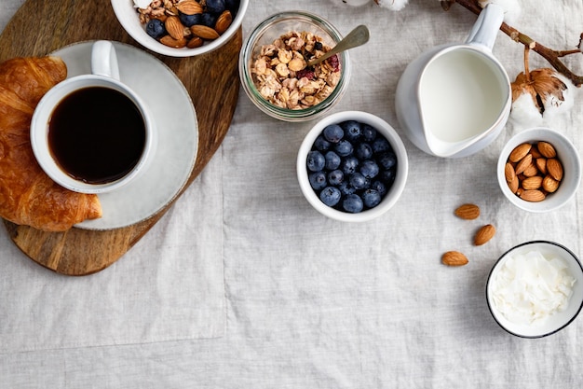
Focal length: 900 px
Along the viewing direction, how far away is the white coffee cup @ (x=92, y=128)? Around 73.5 centimetres.
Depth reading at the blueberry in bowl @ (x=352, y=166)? Around 75.1 centimetres.
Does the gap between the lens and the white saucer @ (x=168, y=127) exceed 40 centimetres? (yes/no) Yes.
